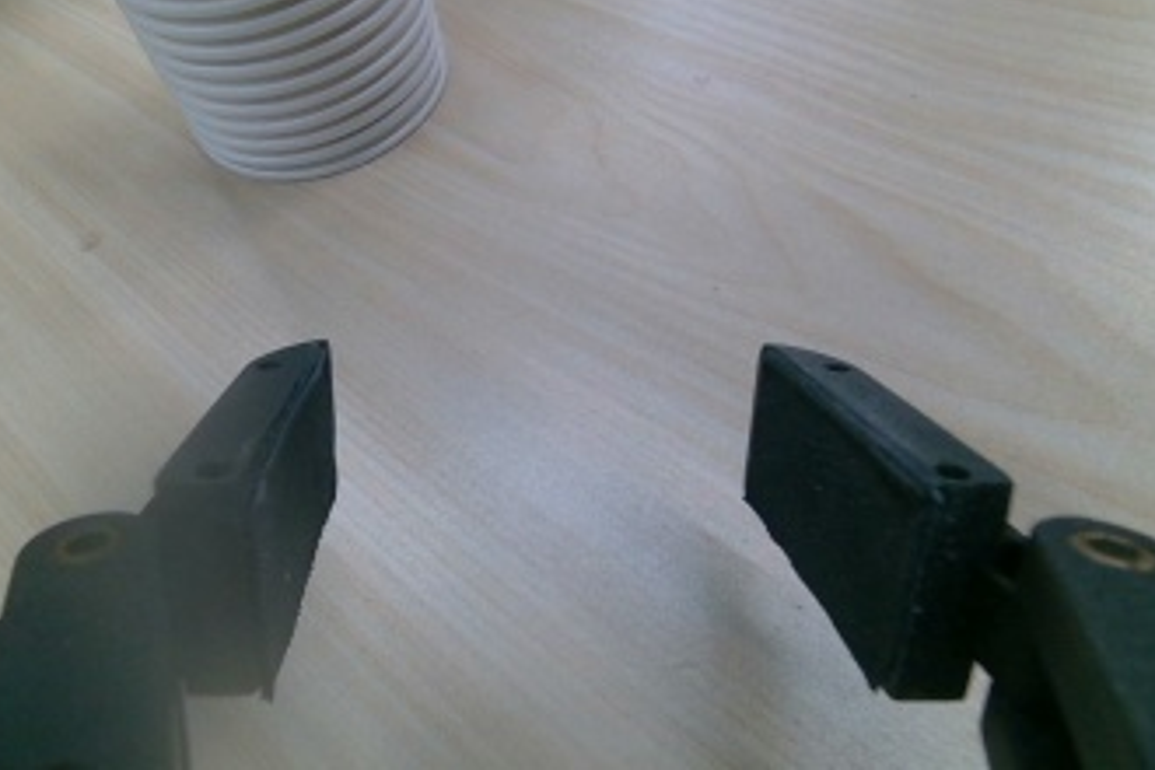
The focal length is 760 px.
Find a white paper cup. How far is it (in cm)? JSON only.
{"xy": [281, 15], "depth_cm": 16.0}
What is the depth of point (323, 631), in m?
0.13
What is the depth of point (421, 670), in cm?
12.7
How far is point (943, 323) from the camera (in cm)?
14.7
